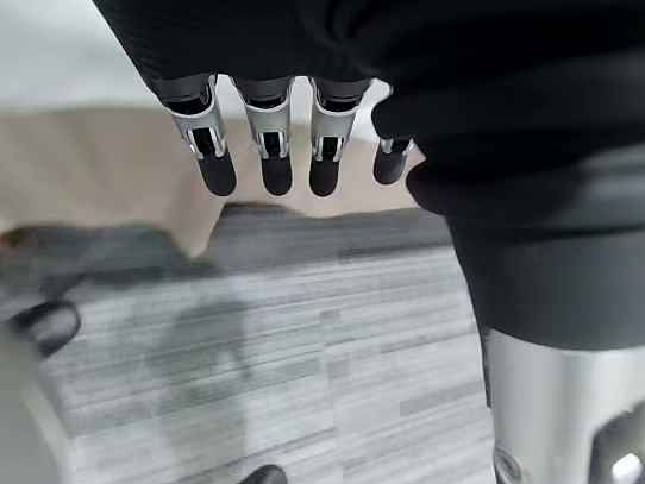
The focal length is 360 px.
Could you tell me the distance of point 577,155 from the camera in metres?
0.053

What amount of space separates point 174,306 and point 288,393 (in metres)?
0.244

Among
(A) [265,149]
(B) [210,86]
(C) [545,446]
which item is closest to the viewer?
(C) [545,446]

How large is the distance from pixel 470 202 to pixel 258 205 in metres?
0.618

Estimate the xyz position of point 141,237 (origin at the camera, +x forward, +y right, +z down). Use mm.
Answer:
(579, -295, -7)

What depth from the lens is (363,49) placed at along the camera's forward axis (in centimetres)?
6.4

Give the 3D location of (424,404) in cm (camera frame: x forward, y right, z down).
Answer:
(73.0, 20.8, 33.5)

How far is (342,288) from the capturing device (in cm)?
69.6

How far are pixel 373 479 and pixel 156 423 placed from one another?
406 mm

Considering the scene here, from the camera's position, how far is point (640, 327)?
0.063 m

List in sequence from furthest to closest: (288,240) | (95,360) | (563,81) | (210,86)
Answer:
(288,240) > (95,360) > (210,86) > (563,81)

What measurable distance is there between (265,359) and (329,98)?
551mm

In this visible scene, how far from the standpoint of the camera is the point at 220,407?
56.9 cm

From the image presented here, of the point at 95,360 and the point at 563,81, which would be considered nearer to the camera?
the point at 563,81

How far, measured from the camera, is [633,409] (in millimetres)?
68

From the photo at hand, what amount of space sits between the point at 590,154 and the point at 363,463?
0.736 meters

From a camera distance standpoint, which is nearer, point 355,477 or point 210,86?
point 210,86

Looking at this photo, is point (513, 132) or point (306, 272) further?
point (306, 272)

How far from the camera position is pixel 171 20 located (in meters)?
0.072

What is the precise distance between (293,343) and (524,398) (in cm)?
58.5

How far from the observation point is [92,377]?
51.4cm

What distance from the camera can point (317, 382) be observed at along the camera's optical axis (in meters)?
0.636

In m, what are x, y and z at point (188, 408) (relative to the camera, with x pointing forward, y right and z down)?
(0.552, -0.211, 0.263)
